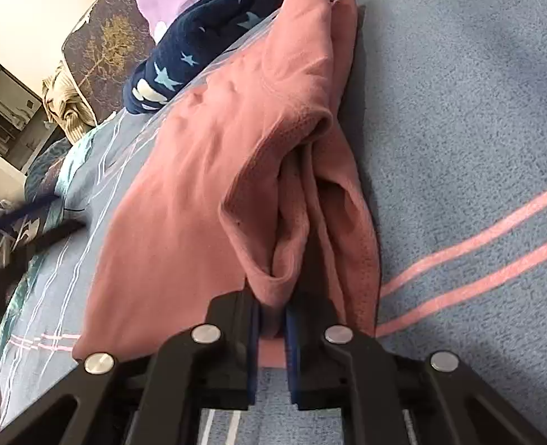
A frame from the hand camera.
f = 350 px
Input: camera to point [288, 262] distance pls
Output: 4.2 in
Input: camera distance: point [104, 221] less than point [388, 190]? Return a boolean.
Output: false
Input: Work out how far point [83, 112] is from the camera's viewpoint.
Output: 52.9 in
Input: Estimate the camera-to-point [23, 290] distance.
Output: 25.1 in
